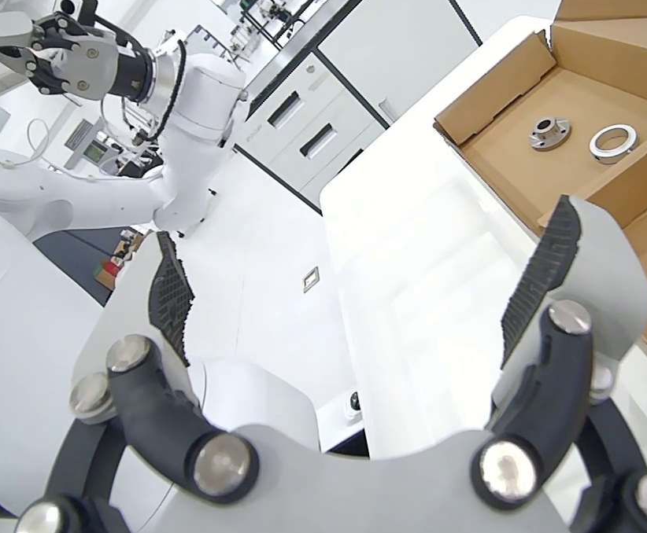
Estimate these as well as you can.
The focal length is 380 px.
Of the spot at <17, 396> and the dark cabinet at <390, 20>, which one is farther from the camera?
Answer: The dark cabinet at <390, 20>.
Please give distance of the dark cabinet at <390, 20> from the spot at <364, 372>.
Answer: 0.881 m.
By what amount is the spot at <497, 113> deeper than the spot at <616, 431>?
Answer: 0.492 m.
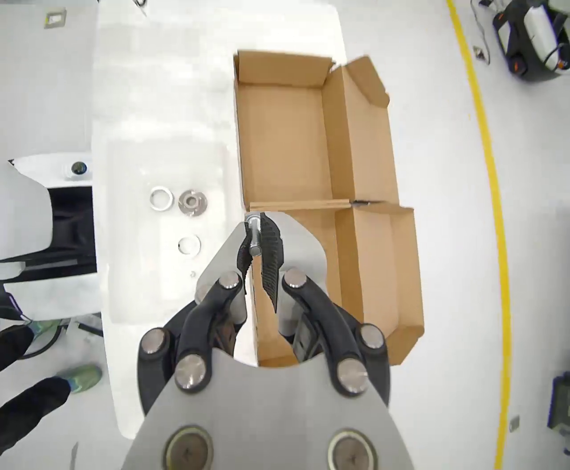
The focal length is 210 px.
Of the threaded bolt at <255, 229> and the spot at <191, 102>, which one is farther from the camera?
Answer: The spot at <191, 102>.
Please give distance of the threaded bolt at <255, 229> from the spot at <80, 223>.
Answer: 0.916 m.
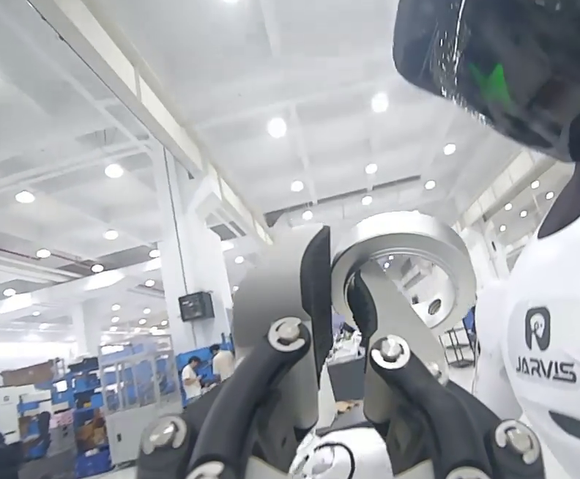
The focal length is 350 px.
Of the spot at <146, 146> and the spot at <315, 1>, which one is farther from the camera?
Answer: The spot at <146, 146>.
Please give distance of the spot at <36, 130> from the spot at <15, 94>.
Answer: 0.560 m.
